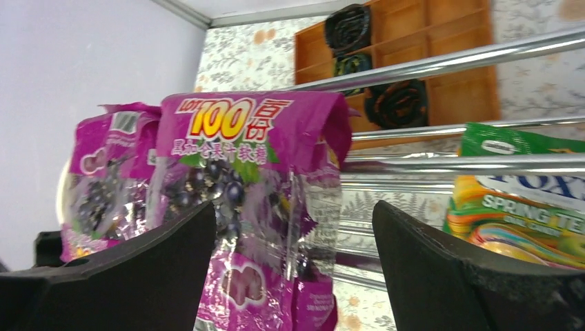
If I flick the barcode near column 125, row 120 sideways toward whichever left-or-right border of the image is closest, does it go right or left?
left
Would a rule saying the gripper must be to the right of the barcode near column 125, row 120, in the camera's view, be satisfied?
yes
